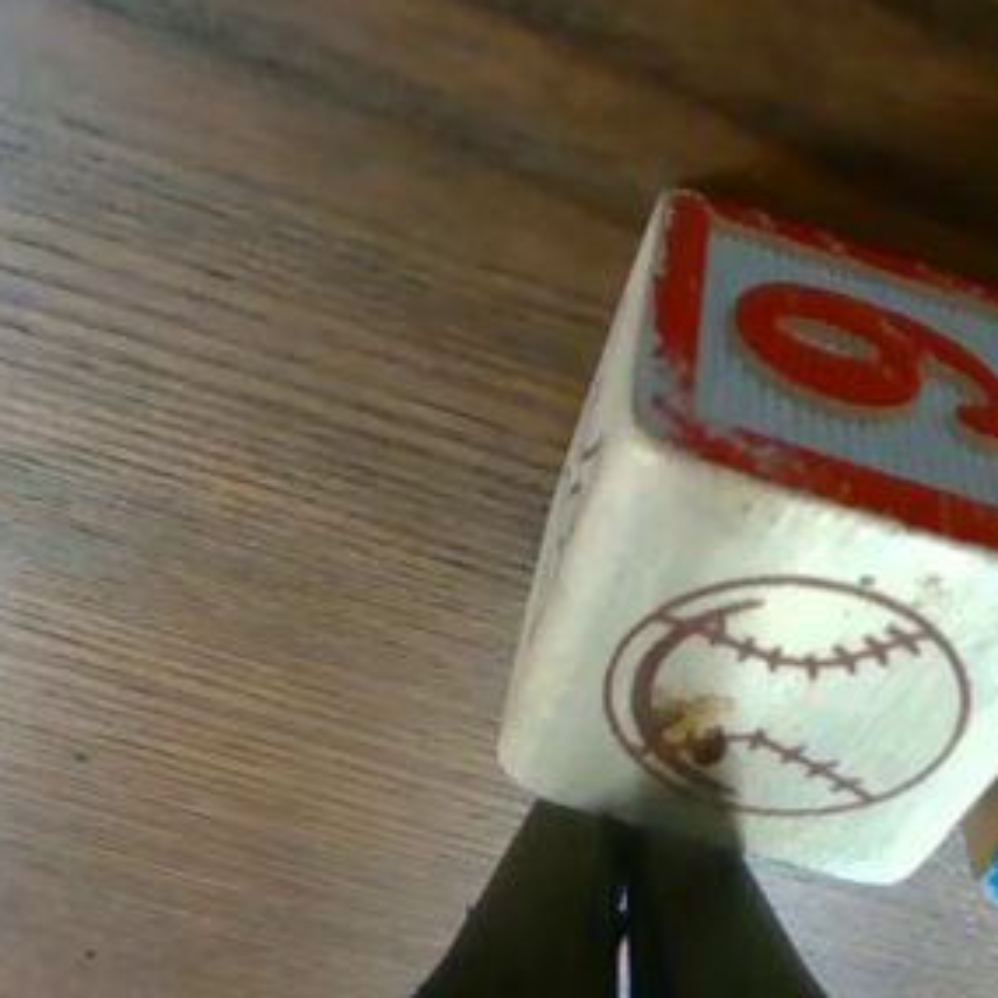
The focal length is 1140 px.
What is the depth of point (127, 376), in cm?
9.2
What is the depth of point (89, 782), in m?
0.127
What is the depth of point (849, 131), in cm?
7.4
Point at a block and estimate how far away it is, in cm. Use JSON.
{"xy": [835, 590], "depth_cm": 5.8}
